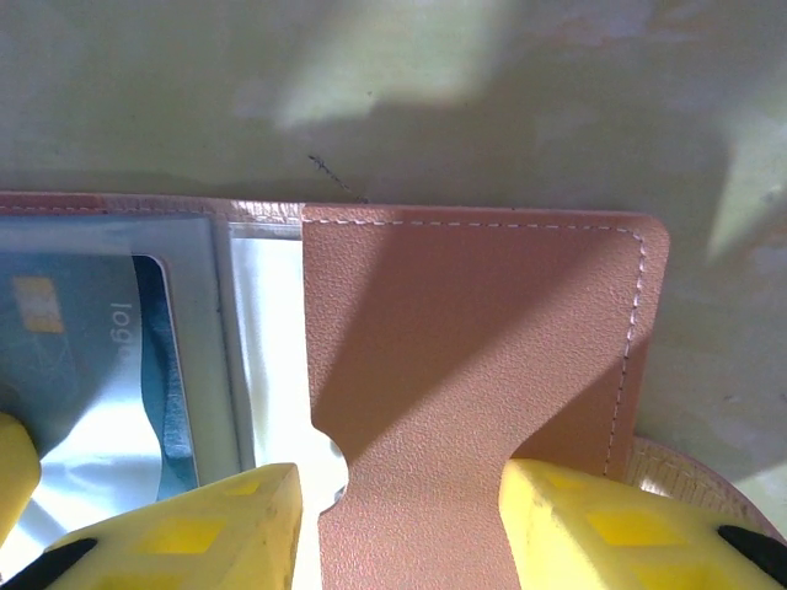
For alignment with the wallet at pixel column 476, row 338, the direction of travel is right.
